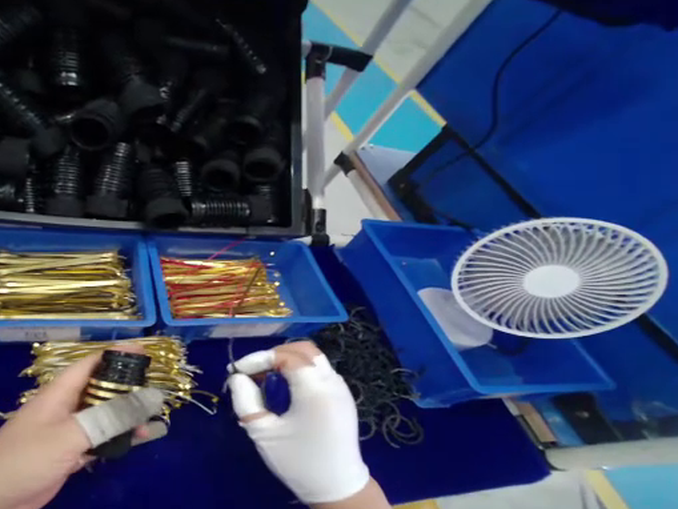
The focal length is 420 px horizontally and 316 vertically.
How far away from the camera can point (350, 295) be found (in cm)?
58.0

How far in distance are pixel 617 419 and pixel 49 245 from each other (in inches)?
26.56

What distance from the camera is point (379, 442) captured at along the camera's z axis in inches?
17.11

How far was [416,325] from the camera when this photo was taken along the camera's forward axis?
0.516 metres

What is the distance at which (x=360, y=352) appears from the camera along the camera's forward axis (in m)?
0.479

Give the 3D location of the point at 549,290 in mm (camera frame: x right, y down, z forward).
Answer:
(179, 48, 477)

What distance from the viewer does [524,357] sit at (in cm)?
61.6

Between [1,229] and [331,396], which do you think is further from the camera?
[1,229]

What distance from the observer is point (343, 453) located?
279 millimetres

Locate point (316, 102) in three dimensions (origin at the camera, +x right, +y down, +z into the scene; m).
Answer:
(-0.046, -0.319, 0.730)

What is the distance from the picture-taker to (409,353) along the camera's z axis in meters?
0.516

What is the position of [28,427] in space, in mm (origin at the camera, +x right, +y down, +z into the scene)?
(-169, 130, 182)

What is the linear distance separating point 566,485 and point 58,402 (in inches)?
85.80

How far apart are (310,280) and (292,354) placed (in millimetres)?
217

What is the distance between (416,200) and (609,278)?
408mm

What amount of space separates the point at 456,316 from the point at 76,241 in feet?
1.578

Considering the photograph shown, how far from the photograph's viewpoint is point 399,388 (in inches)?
19.60

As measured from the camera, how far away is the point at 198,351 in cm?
40.3

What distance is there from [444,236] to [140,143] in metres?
0.417
